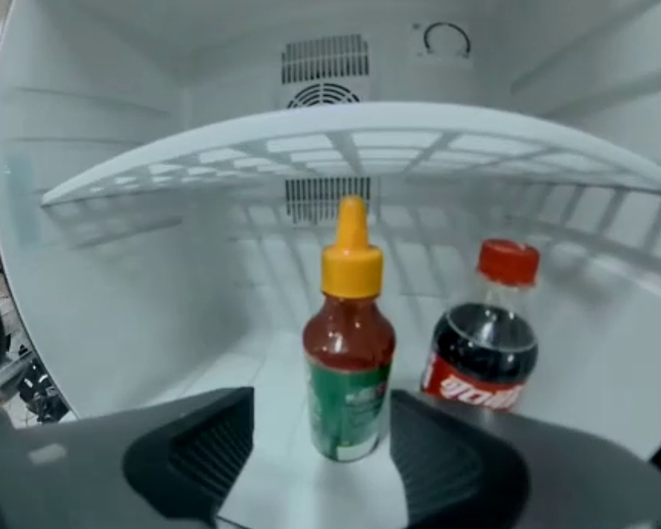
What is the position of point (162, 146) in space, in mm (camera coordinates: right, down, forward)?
(-60, -44, 67)

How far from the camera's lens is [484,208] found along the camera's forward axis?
0.202 meters

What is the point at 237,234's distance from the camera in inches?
10.28

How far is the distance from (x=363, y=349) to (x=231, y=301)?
0.233m

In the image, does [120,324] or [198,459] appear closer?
[198,459]

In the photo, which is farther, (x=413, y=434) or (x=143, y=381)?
(x=143, y=381)

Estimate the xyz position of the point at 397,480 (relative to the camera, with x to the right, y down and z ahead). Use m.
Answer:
(0.050, 0.154, 0.123)

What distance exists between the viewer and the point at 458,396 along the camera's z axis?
0.102 m

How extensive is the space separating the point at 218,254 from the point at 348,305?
0.223 meters

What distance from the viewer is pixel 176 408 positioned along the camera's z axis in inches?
2.20

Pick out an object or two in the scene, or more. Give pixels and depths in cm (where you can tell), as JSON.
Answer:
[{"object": "red sauce bottle", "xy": [351, 343], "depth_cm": 11.1}, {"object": "dark cola bottle", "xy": [482, 337], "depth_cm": 10.1}, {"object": "white wire shelf", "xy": [360, 142]}]

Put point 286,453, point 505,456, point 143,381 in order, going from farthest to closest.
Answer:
1. point 143,381
2. point 286,453
3. point 505,456

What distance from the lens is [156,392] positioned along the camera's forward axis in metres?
0.186

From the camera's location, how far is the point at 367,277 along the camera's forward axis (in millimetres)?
105

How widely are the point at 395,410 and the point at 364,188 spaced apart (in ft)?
0.637

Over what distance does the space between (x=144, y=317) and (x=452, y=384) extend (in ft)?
0.886

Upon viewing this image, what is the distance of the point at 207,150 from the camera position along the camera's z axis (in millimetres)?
67

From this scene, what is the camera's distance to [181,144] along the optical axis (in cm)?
6.6
